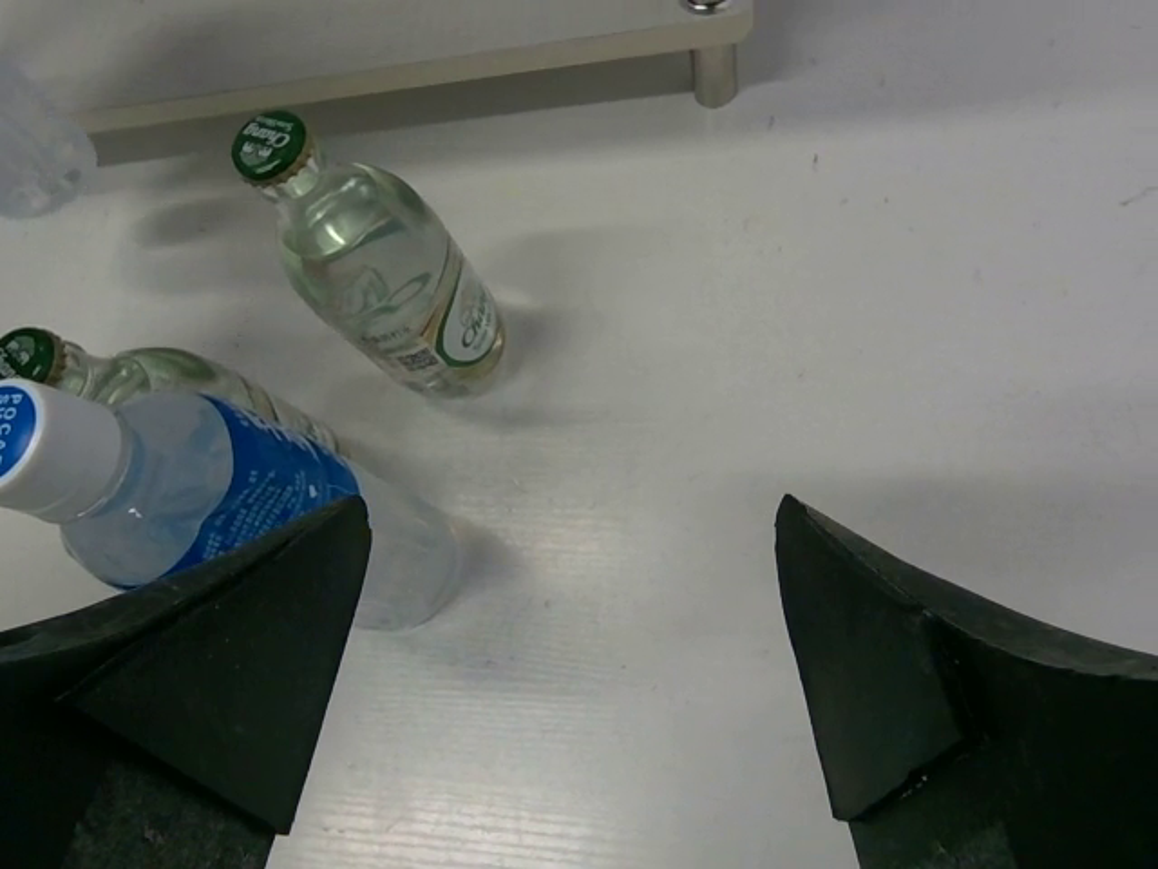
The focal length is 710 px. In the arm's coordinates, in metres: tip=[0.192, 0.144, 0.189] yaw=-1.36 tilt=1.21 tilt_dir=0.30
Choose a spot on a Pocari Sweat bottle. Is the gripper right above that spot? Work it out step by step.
Pocari Sweat bottle: at (158, 484)
Where the gripper would land: (679, 601)
Gap right in the image ≈ -0.113 m
Gap up in the image ≈ 0.016 m
Image right, in the arm's axes = (cos(yaw), sin(yaw)) = (cos(-1.36), sin(-1.36)) = (0.209, -0.978)
Image up, in the arm's axes = (-sin(yaw), cos(yaw)) = (0.978, 0.209)
Move = gap right × image right + gap up × image up = -0.113 × (0.209, -0.978) + 0.016 × (0.978, 0.209) = (-0.008, 0.114) m
Target = tip + move = (0.192, 0.144) + (-0.008, 0.114) = (0.184, 0.258) m
Length of the move = √((-0.008)² + 0.114²) = 0.114 m
Lined up (within 0.02 m)? 0.114 ≥ 0.02, so no
